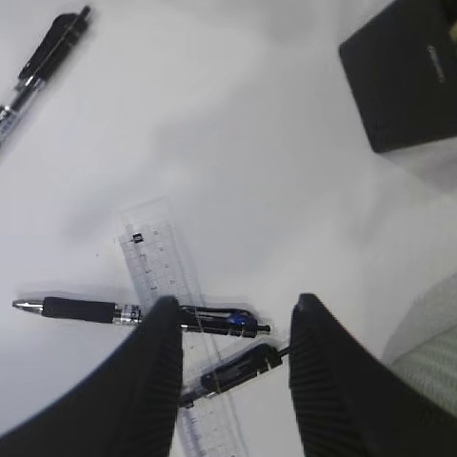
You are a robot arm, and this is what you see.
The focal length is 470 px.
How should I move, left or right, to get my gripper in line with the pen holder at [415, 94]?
right
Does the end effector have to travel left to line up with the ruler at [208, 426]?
yes
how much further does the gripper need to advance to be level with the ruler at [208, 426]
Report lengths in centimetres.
Roughly 10.6 centimetres.
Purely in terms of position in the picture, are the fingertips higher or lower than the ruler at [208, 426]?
The fingertips are higher in the picture.
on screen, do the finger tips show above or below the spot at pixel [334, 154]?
The finger tips appear below the spot at pixel [334, 154] in the camera image.
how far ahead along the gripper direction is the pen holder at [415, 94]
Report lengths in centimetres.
Around 14.5 centimetres forward.
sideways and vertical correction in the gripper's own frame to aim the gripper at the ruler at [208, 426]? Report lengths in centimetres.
Shift 1.4 centimetres left and 16.3 centimetres down.
